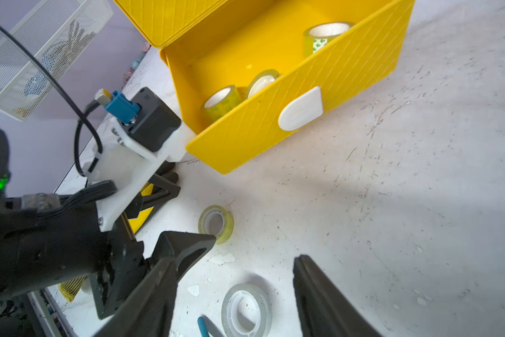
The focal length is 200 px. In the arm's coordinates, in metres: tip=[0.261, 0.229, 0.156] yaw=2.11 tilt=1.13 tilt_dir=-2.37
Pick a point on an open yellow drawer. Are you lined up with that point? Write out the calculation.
Open yellow drawer: pixel (339, 76)
Spot straight below the gripper: (297, 286)
Offset right in the picture ≈ 0.077 m
Offset up in the picture ≈ 0.122 m
Picture right, in the arm's axes = (cos(yaw), sin(yaw)) = (cos(2.11), sin(2.11)) = (-0.513, 0.858)
Picture up, in the arm's axes = (-sin(yaw), cos(yaw)) = (-0.858, -0.513)
Move = offset right × picture right + offset up × picture up = 0.077 × (-0.513, 0.858) + 0.122 × (-0.858, -0.513) = (-0.144, 0.003) m
Goal = tip + move = (0.261, 0.229) + (-0.144, 0.003) = (0.117, 0.232) m
Distance to move = √((-0.144)² + 0.003²) = 0.144 m
Lined up (within 0.02 m)? 0.144 ≥ 0.02, so no
